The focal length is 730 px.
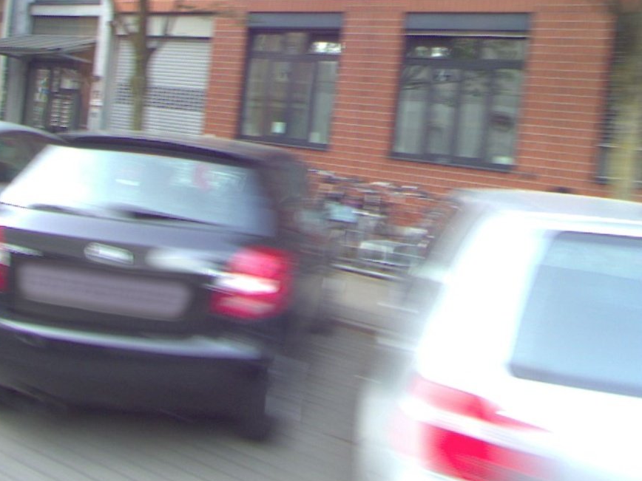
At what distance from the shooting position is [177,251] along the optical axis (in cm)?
332

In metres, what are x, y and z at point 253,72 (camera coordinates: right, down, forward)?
(-1.41, -3.37, 15.07)

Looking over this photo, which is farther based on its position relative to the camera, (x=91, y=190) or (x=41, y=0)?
(x=41, y=0)

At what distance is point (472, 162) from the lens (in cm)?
1216

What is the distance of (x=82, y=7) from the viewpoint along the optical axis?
17.8 meters

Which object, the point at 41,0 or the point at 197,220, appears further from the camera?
the point at 41,0

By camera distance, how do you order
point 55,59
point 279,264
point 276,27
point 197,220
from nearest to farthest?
1. point 279,264
2. point 197,220
3. point 276,27
4. point 55,59

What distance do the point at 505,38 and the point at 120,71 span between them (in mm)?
9356

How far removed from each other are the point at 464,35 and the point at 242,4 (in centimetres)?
501

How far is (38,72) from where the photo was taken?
1955 cm

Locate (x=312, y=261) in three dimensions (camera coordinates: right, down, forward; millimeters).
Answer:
(-49, 118, 4406)

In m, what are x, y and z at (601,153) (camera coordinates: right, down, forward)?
(4.32, -1.28, 10.96)

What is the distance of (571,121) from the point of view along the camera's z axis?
11127 millimetres

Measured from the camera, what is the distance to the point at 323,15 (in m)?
13.6

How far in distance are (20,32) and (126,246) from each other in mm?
17768

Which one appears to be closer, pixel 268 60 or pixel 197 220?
pixel 197 220

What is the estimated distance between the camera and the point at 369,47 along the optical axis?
13047 millimetres

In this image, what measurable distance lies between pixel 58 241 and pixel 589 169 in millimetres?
9338

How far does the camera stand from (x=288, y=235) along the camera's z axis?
3.90 meters

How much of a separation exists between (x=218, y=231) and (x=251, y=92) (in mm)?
12034

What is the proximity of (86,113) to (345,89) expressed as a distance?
10.5 m

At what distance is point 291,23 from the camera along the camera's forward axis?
14094 mm

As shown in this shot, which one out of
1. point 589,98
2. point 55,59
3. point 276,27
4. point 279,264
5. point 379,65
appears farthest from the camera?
point 55,59
